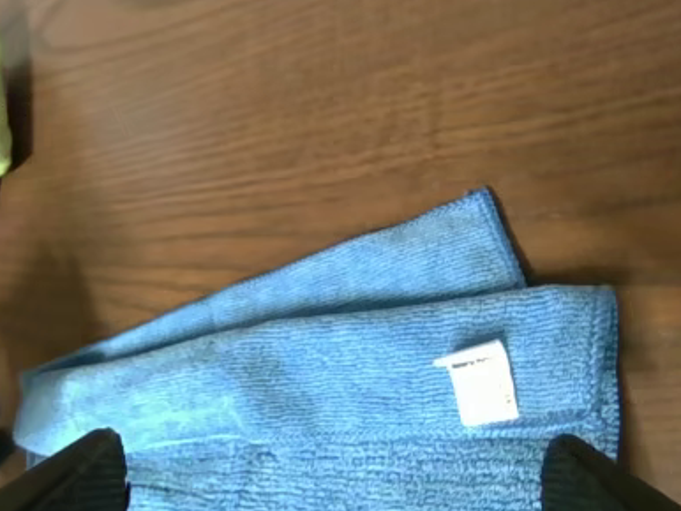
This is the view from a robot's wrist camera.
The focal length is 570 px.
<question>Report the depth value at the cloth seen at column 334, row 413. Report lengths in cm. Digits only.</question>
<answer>23.0</answer>
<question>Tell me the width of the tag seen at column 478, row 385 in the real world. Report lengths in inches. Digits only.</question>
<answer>0.8</answer>
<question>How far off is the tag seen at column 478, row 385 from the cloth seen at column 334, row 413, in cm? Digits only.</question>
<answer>6.1</answer>
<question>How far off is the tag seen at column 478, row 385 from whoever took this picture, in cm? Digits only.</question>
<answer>19.8</answer>
